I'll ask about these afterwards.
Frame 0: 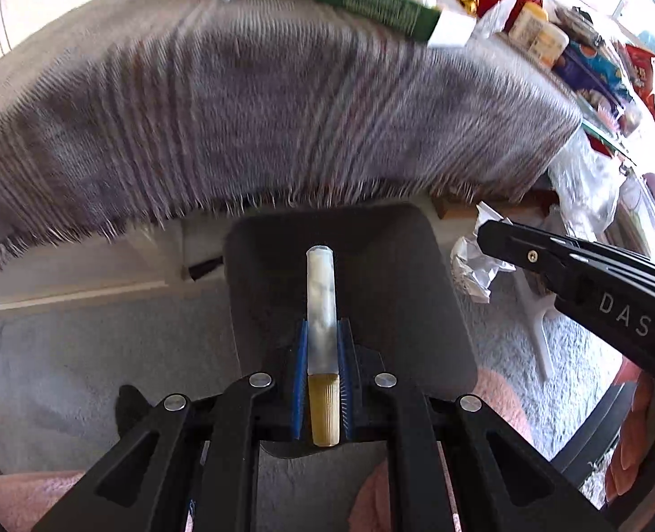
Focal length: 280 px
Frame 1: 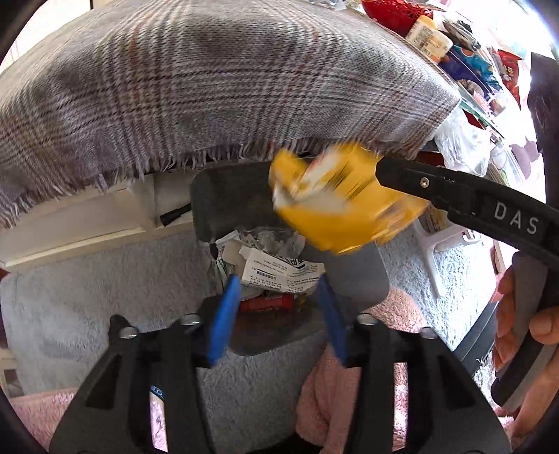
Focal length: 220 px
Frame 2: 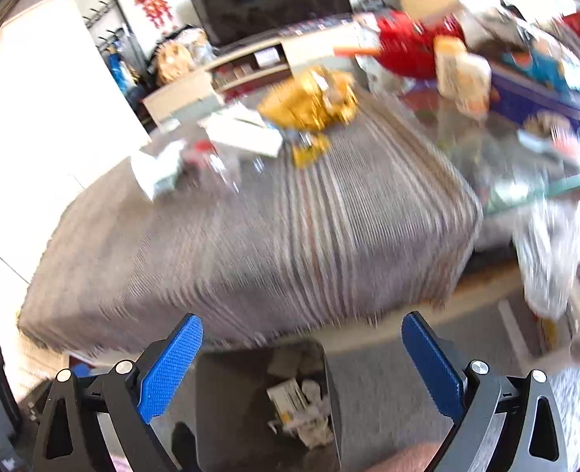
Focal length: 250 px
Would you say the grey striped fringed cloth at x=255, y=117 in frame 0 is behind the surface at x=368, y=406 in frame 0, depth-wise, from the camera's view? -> yes
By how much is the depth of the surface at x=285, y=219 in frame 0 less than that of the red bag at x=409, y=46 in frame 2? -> 58 millimeters
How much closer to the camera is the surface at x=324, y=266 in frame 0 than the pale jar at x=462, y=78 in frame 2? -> 81 millimeters
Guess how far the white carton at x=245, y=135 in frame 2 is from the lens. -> 229 millimeters
